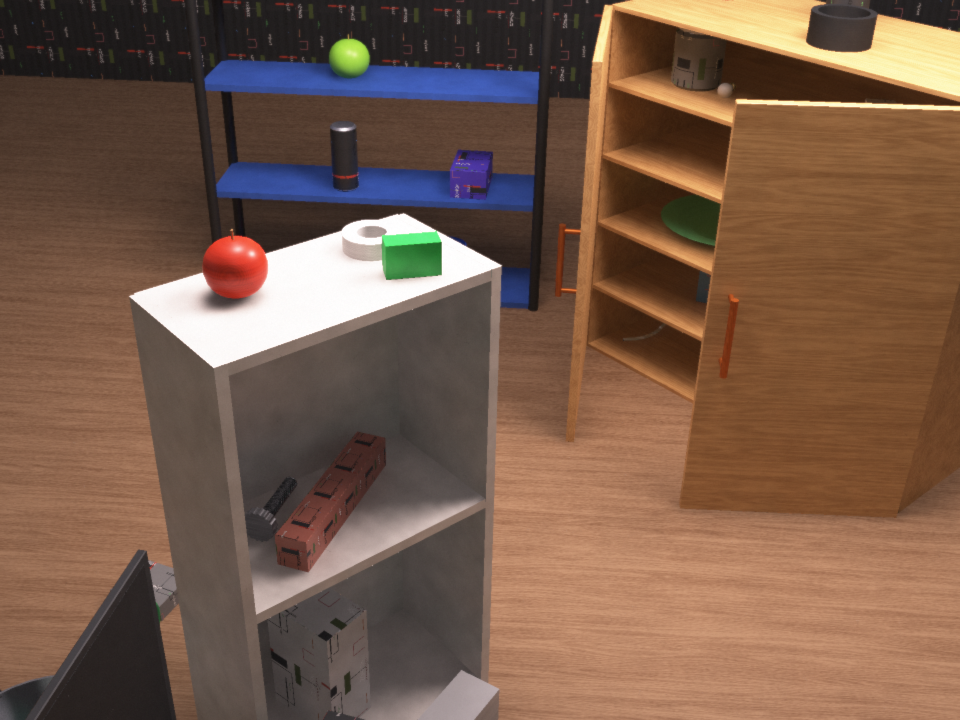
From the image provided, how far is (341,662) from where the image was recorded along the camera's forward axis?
129.6 cm

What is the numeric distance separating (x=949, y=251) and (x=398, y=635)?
913 mm

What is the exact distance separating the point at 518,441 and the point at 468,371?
708 mm

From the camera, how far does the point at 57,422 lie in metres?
1.936

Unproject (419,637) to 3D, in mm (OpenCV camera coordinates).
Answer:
(-81, 374, 1492)

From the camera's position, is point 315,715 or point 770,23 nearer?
point 315,715

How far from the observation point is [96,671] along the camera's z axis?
899 mm

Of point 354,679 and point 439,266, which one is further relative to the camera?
point 354,679

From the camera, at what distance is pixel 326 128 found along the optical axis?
3274 mm

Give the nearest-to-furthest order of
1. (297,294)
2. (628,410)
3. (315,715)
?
(297,294) → (315,715) → (628,410)

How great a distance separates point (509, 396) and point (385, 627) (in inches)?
24.92

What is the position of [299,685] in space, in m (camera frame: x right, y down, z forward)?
(-0.218, 0.394, 1.340)

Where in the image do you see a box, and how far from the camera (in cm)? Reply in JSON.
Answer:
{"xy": [330, 502], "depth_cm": 120.2}

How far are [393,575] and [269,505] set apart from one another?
325 mm

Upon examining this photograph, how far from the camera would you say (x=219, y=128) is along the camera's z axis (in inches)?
128.22

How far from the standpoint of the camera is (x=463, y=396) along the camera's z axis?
124.5 centimetres

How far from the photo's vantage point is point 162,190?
284.4cm

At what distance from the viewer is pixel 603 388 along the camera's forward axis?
6.774 ft
